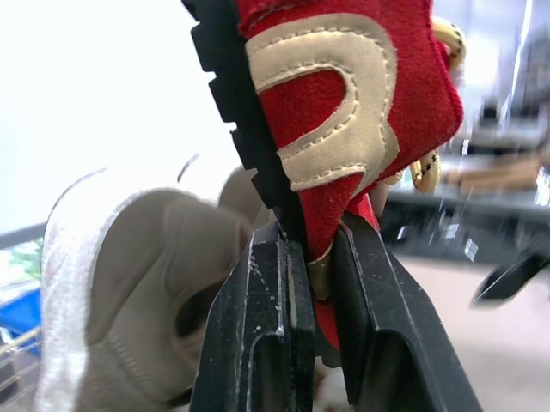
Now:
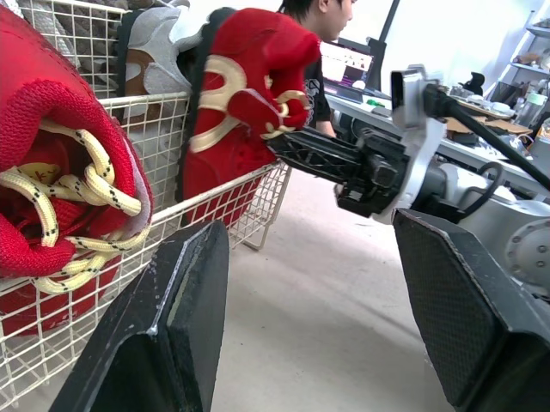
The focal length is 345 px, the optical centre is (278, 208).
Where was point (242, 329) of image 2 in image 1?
out of view
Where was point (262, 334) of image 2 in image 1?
out of view
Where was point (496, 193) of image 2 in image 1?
out of view
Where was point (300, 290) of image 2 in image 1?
out of view
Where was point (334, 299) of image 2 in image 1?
out of view
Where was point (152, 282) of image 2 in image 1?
on the gripper
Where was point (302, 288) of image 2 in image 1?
out of view
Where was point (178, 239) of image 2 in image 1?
on the gripper
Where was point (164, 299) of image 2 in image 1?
on the gripper
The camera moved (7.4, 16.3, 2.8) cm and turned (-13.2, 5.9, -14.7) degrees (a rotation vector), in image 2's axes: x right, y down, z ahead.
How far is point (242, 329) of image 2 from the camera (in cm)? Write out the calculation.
Match in image 1: out of view, so can't triangulate
Depth by eye ≈ 25.3 cm
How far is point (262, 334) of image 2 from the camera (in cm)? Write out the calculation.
Match in image 1: out of view, so can't triangulate
Depth by eye ≈ 25.3 cm
